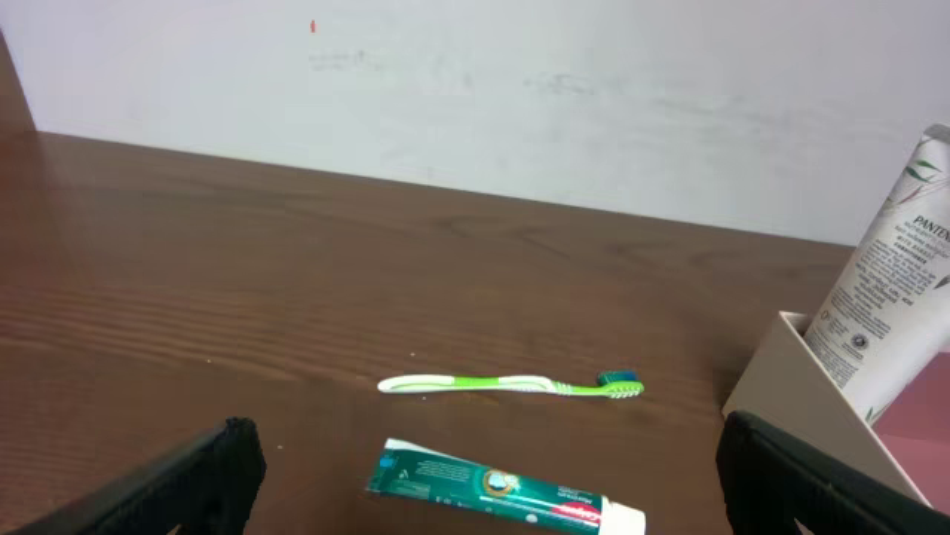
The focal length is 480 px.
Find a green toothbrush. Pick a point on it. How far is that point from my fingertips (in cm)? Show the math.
Where the fingertips would meet: at (474, 440), depth ≈ 9.5 cm
Green toothbrush: at (618, 384), depth ≈ 35.0 cm
Forward = object depth - fingertip depth = 35.0 - 9.5 = 25.5 cm
Right of the fingertips ≈ 10.2 cm
Down from the fingertips ≈ 5.0 cm
Straight-line distance = sqrt(forward^2 + right^2 + down^2) = sqrt(25.5^2 + 10.2^2 + 5.0^2) = 27.9 cm
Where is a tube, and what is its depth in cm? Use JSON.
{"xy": [420, 474], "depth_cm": 26.0}
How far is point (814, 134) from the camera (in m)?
0.56
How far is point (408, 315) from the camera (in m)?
0.39
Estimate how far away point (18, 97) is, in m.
0.57
